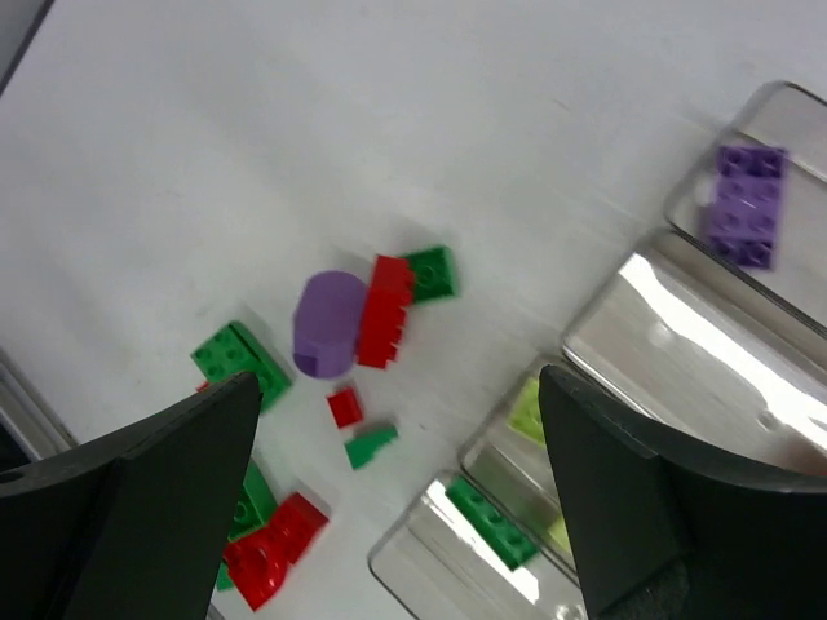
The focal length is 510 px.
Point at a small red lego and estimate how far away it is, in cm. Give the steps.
Pixel: (345, 407)
Edge pixels: (339, 391), (351, 424)
Apparent span = √((351 - 339)² + (424 - 391)²) = 35 px
Real span ≈ 2.3 cm
Depth = focal length · real span / apparent span = 510 · 2.3 / 35 = 33.5 cm
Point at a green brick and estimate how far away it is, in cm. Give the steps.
Pixel: (504, 536)
Edge pixels: (451, 486), (526, 561)
Apparent span = √((526 - 451)² + (561 - 486)²) = 106 px
Real span ≈ 6.2 cm
Depth = focal length · real span / apparent span = 510 · 6.2 / 106 = 29.8 cm
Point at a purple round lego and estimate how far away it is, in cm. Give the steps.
Pixel: (328, 310)
Edge pixels: (316, 377), (336, 271)
Apparent span = √((336 - 316)² + (377 - 271)²) = 108 px
Real span ≈ 6.8 cm
Depth = focal length · real span / apparent span = 510 · 6.8 / 108 = 32.1 cm
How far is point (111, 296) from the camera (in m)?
0.406
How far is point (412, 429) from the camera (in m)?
0.333
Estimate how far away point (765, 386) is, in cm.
27.4
